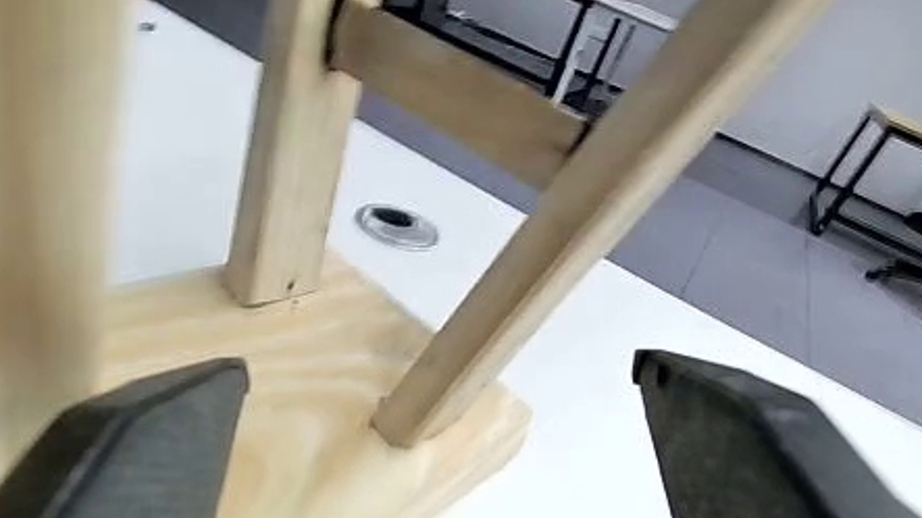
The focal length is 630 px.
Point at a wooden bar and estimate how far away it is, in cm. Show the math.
Position in the image: (667, 115)
Edge pixels: (650, 67), (717, 126)
Span in the image = sqrt((717 - 650)^2 + (126 - 67)^2) = 89 px
Actual span ≈ 2.3 cm
Depth = focal length * actual span / span in the image = 630 * 2.3 / 89 = 16.3 cm
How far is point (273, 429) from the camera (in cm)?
21.8
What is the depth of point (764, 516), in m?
0.065
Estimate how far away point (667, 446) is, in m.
0.091
